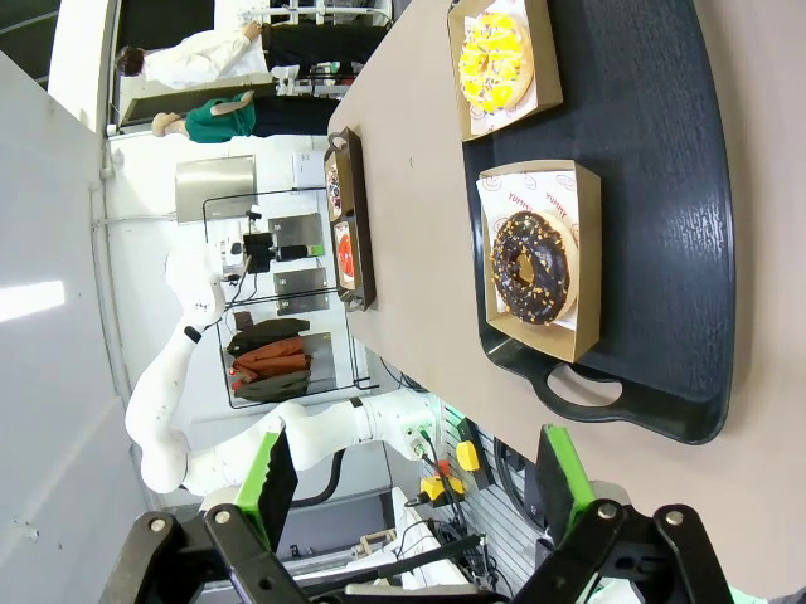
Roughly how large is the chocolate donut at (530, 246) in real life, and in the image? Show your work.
Actual size ≈ 9.0 cm
Edge pixels: (526, 211), (535, 324)
Apparent size = sqrt((535 - 526)^2 + (324 - 211)^2) = 113 px
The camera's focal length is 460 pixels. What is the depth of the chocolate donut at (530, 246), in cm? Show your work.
Distance = focal length * actual size / apparent size = 460 * 9.0 / 113 = 36.6 cm
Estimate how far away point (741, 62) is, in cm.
17.6
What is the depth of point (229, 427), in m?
4.292
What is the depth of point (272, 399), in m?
4.376
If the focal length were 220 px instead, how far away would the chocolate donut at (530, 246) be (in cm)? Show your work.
Distance = focal length * actual size / apparent size = 220 * 9.0 / 113 = 17.5 cm
